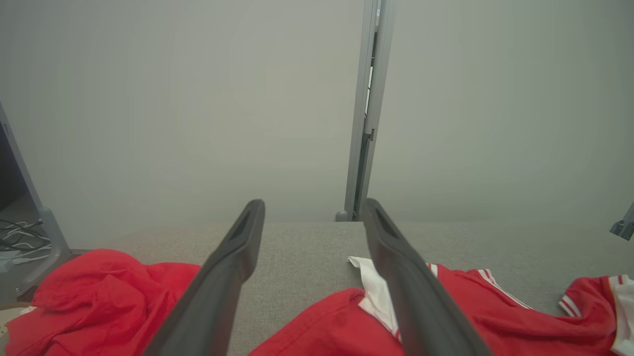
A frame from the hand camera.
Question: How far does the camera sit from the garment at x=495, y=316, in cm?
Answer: 25.5

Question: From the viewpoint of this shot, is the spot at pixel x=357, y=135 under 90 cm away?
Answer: yes

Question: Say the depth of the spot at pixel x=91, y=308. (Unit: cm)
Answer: 22.7

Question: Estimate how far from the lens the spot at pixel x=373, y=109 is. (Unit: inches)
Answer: 26.2

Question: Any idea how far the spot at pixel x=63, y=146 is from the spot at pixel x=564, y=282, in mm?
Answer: 1149

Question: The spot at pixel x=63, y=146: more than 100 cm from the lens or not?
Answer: no

